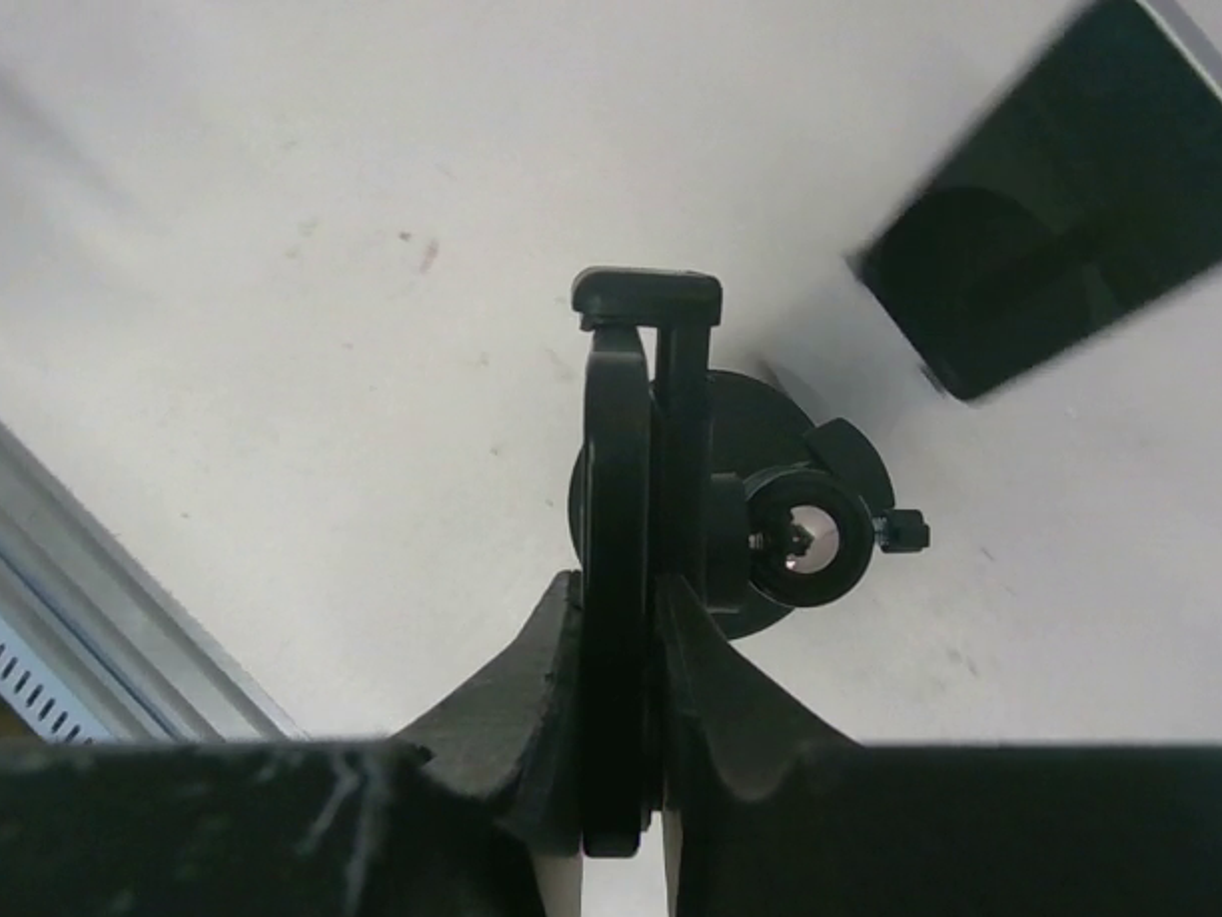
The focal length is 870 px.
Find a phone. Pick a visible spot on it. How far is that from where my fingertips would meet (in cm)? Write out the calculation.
Where the fingertips would meet: pixel (626, 591), depth ≈ 14.9 cm
Phone: pixel (1123, 174), depth ≈ 21.1 cm
Forward = object depth - fingertip depth = 21.1 - 14.9 = 6.2 cm
Right of the fingertips ≈ 12.2 cm
Down from the fingertips ≈ -9.5 cm
Straight-line distance = sqrt(forward^2 + right^2 + down^2) = sqrt(6.2^2 + 12.2^2 + (-9.5)^2) = 16.7 cm
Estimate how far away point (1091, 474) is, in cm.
35.5
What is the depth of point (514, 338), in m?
0.406
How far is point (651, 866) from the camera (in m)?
0.413
